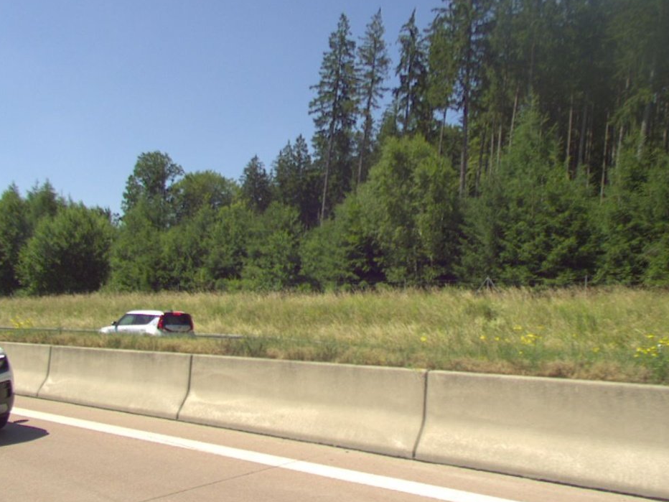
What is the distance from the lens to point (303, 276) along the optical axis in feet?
176

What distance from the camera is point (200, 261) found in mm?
57587

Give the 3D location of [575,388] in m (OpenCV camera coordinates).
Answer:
(2.00, 1.13, 6.05)

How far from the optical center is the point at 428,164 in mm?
44415

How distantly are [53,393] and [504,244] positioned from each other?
110 feet

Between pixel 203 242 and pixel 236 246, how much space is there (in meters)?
5.31

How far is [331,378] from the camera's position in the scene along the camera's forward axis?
7614 mm

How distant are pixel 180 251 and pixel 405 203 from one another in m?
23.5

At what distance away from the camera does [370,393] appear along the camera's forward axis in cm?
724

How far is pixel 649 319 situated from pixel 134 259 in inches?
1871

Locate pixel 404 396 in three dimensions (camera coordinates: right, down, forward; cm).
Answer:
(67, 139, 698)

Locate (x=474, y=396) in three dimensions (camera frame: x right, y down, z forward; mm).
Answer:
(1269, 1285, 6542)

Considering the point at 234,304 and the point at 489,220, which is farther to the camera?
the point at 234,304

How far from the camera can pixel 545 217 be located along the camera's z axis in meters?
40.5

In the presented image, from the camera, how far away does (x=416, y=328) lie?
109 feet

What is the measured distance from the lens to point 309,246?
181ft

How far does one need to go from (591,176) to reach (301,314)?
2374 cm

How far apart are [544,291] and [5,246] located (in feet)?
190

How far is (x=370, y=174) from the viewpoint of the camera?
4751 centimetres

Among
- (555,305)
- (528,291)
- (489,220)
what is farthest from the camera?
(489,220)

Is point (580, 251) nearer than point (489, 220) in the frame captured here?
Yes

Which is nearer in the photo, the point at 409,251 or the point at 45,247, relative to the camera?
the point at 409,251

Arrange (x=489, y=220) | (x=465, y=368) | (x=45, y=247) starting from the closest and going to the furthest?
(x=465, y=368) < (x=489, y=220) < (x=45, y=247)
